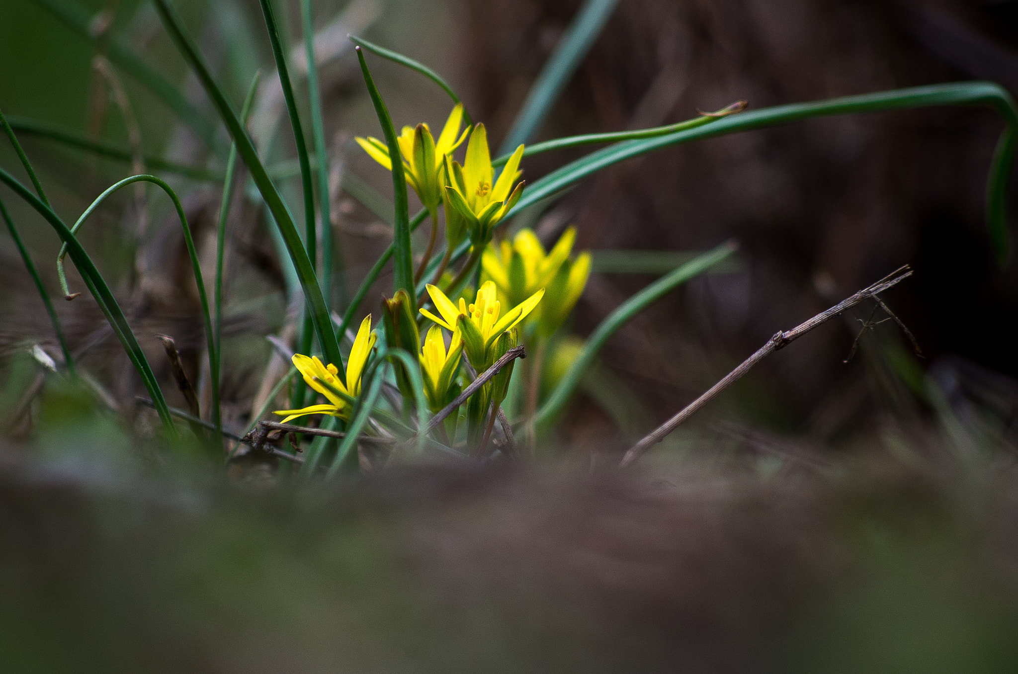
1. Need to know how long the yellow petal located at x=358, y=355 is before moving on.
1.6 centimeters.
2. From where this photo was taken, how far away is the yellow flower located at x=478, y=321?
14.2 centimeters.
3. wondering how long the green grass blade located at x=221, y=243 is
7.6 centimeters.
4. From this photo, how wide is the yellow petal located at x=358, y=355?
0.3 centimeters.
